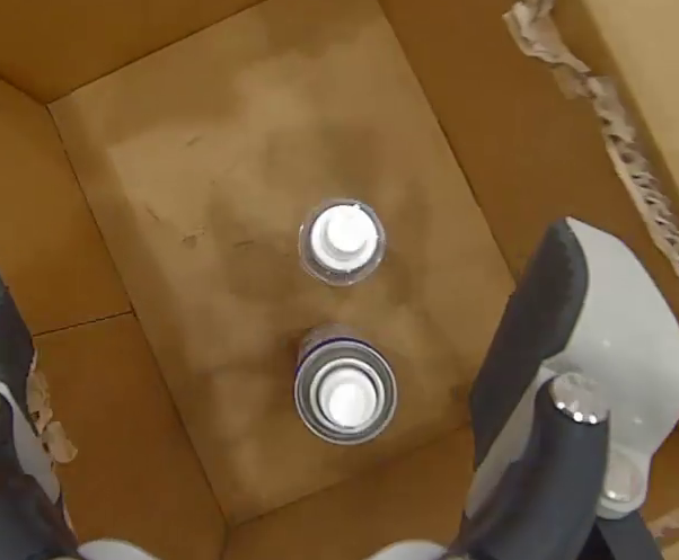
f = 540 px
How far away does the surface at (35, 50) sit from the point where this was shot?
It's 26.2 centimeters away.
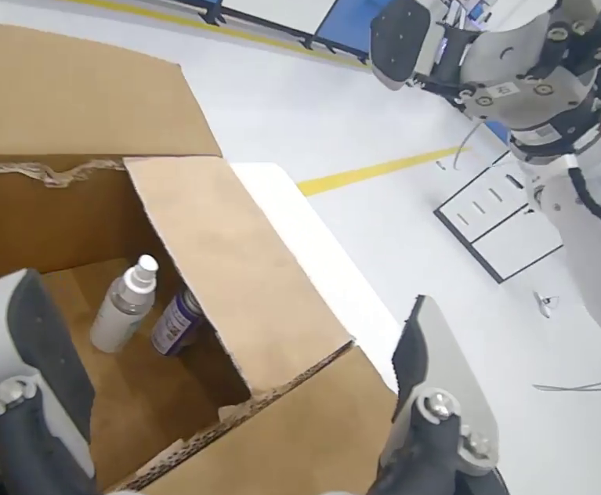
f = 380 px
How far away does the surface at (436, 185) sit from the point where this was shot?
It's 336.9 centimeters away.
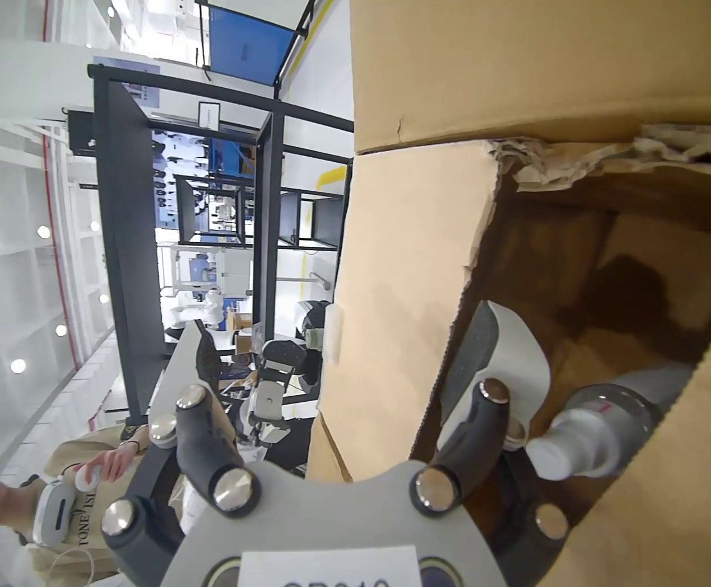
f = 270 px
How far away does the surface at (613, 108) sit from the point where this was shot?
It's 5.7 centimeters away.
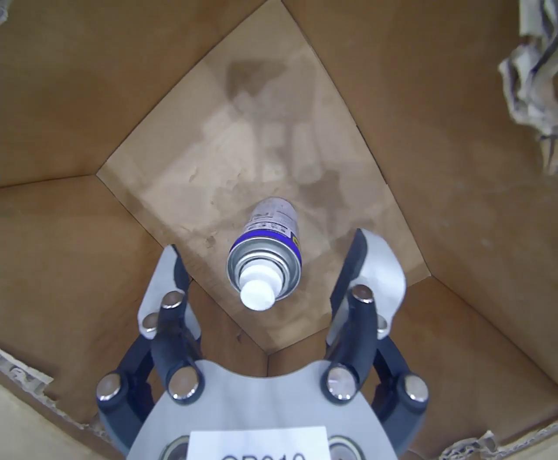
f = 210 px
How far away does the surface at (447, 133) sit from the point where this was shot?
It's 9.5 centimeters away.
